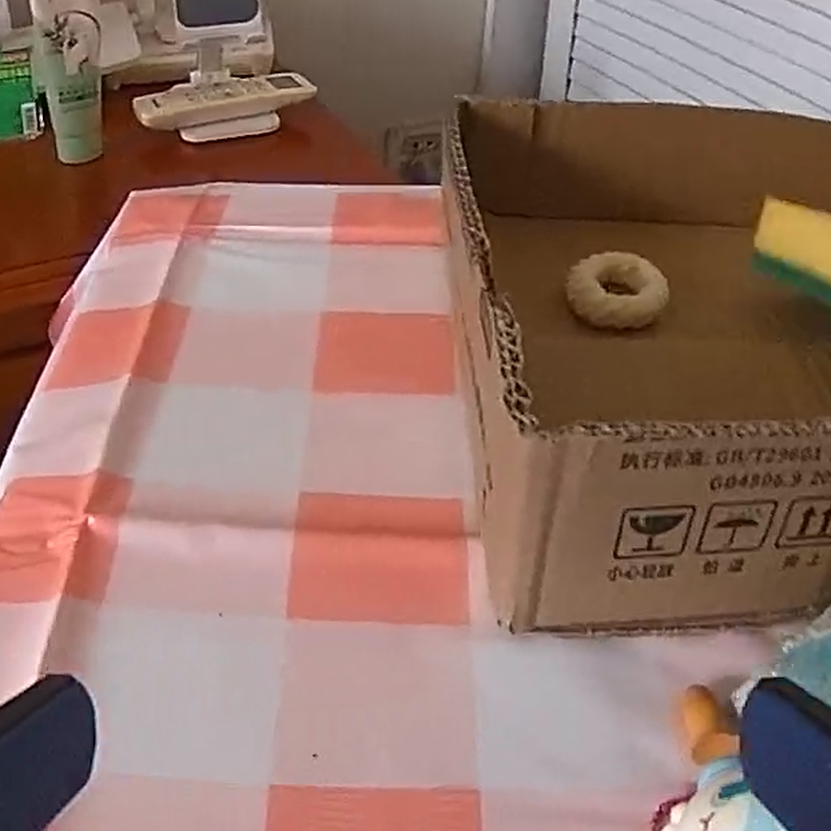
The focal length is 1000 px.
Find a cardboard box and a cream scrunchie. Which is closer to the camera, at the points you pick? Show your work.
Cardboard box: at (738, 460), depth ≈ 24.4 cm
Cream scrunchie: at (612, 290), depth ≈ 40.6 cm
Compare the depths: 24.4 < 40.6
Answer: cardboard box
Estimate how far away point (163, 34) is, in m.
0.782
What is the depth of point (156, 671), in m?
0.270
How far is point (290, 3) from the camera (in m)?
0.928
